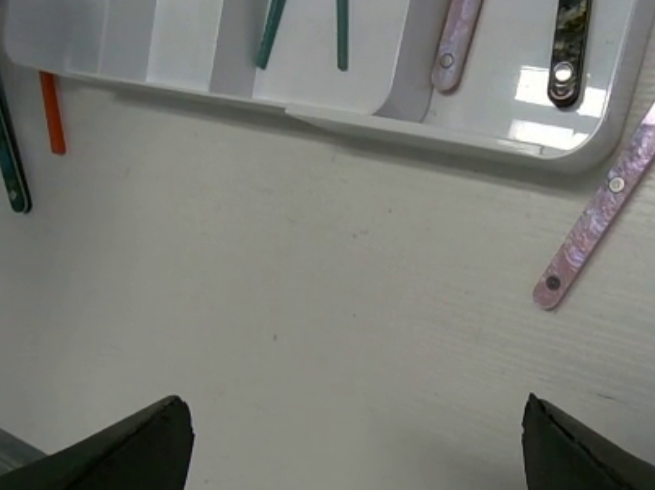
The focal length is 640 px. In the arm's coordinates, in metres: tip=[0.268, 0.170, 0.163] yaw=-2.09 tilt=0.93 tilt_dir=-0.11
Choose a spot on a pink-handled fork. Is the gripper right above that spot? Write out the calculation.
Pink-handled fork: pixel (644, 152)
Where the gripper would land: (527, 361)
Offset right in the image ≈ 0.046 m
Offset up in the image ≈ 0.084 m
Image right, in the arm's axes = (cos(yaw), sin(yaw)) = (cos(-2.09), sin(-2.09)) = (-0.496, -0.868)
Image up, in the arm's axes = (-sin(yaw), cos(yaw)) = (0.868, -0.496)
Move = offset right × image right + offset up × image up = 0.046 × (-0.496, -0.868) + 0.084 × (0.868, -0.496) = (0.050, -0.082) m
New position = tip + move = (0.268, 0.170) + (0.050, -0.082) = (0.318, 0.088) m
Length of the move = √(0.050² + (-0.082)²) = 0.096 m
Lined up (within 0.02 m)? 0.096 ≥ 0.02, so no
